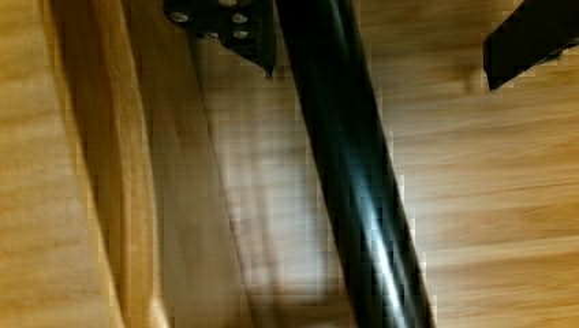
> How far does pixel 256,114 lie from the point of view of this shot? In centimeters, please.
19 cm, roughly.
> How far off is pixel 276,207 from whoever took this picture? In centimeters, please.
19 cm from the camera.
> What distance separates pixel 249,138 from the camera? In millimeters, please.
About 193 mm.
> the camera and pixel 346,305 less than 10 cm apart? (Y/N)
N
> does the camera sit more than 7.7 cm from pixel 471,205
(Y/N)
Y
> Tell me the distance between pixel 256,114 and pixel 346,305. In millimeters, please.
My estimate is 95 mm.
